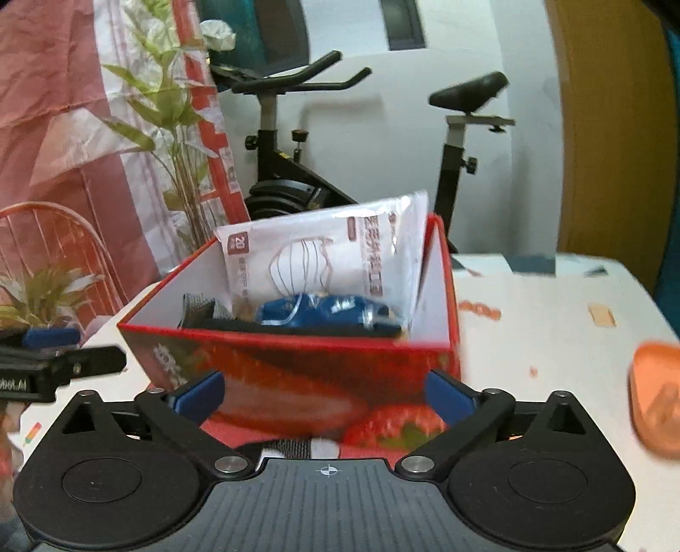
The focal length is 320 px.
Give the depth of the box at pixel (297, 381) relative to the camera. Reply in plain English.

The image puts the box at pixel (297, 381) at a depth of 8.7 in.

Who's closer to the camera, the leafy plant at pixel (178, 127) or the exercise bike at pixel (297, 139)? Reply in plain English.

In the comparison between the leafy plant at pixel (178, 127) and the exercise bike at pixel (297, 139), the closer to the camera is the leafy plant.

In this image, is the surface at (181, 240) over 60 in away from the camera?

No

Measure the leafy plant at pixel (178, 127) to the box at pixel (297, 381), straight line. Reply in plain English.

The 3D distance between the leafy plant at pixel (178, 127) and the box at pixel (297, 381) comes to 29.0 in.

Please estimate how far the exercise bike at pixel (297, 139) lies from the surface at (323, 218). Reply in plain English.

In the real scene, the exercise bike at pixel (297, 139) and the surface at (323, 218) are separated by 25.6 in, point to point.

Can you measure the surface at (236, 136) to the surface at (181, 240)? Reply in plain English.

Straight-line distance, the surface at (236, 136) to the surface at (181, 240): 24.6 in.

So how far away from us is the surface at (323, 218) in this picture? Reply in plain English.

By my estimate, the surface at (323, 218) is 14.5 in from the camera.

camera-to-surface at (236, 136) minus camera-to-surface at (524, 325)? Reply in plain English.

How much farther the surface at (236, 136) is than the surface at (524, 325) from the camera: 30.2 in.

